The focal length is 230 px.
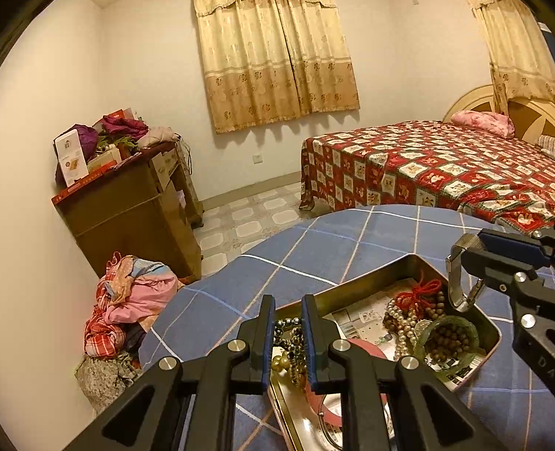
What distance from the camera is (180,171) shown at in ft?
5.513

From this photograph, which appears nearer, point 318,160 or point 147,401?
point 147,401

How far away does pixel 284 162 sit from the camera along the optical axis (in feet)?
7.519

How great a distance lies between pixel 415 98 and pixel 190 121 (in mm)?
2699

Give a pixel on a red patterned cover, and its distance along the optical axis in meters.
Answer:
(449, 170), 0.522 meters

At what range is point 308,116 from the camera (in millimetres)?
2120

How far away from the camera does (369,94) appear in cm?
212.1

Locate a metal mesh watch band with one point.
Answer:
(456,280)

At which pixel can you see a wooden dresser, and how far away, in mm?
[129,218], 928 mm

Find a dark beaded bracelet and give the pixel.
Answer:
[293, 339]

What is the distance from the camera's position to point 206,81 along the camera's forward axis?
5.495ft

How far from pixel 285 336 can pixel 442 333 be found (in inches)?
6.28

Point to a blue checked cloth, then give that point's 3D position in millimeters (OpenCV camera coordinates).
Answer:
(320, 247), at (66, 33, 339)

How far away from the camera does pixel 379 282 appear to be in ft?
0.770

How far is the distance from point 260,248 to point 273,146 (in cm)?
200.2

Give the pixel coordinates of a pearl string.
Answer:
(401, 321)

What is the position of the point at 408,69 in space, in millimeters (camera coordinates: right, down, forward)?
(1631, -2059, 2022)

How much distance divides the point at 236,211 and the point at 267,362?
202.2cm

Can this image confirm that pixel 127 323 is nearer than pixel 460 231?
No

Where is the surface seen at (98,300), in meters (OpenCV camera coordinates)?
(-0.891, 0.345, 0.813)

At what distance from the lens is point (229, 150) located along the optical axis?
2.076m

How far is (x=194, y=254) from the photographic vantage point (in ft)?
4.286

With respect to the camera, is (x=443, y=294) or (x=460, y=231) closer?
(x=443, y=294)
